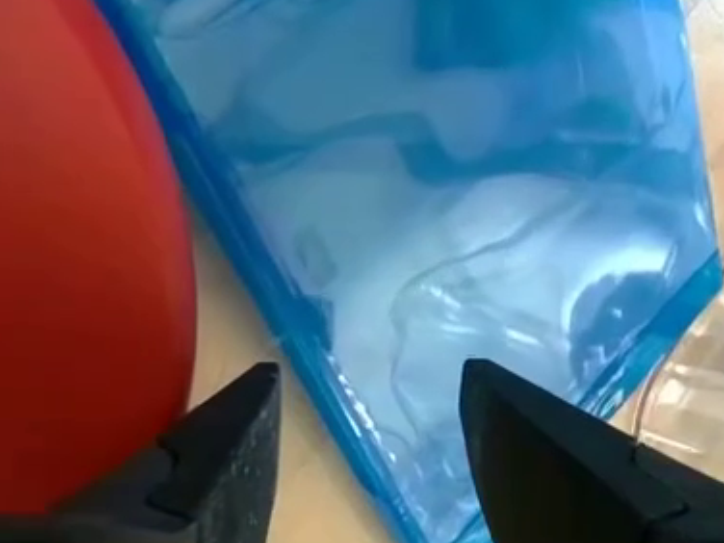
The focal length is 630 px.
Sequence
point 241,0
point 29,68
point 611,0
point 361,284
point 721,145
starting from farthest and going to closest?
point 721,145
point 611,0
point 361,284
point 241,0
point 29,68

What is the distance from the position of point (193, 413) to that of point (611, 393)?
155 mm

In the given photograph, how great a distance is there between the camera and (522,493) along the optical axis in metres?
0.081

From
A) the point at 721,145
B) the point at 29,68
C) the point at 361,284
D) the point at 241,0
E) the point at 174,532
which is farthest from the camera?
the point at 721,145

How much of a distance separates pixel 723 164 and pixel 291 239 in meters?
0.177

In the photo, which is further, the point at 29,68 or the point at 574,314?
the point at 574,314

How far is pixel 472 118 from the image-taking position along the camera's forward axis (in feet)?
0.512

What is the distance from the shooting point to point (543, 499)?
0.075m

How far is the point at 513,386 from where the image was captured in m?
0.092

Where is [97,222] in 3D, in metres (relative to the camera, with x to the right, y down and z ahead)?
(-0.037, -0.007, 0.084)

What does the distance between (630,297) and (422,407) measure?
0.084m

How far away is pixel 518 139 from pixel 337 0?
63 mm

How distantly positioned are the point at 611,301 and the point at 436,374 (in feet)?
0.227

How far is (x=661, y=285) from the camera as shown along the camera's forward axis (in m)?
0.211

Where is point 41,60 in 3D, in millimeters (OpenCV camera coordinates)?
(-43, -28, 79)

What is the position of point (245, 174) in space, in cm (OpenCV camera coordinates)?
(-2.3, -1.9, 12.1)

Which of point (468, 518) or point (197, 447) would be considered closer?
point (197, 447)

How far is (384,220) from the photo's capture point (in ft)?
0.473

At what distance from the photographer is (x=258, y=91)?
0.121 meters

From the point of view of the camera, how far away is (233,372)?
126 mm

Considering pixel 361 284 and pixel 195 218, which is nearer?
pixel 195 218

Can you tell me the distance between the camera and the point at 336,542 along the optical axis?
0.478ft
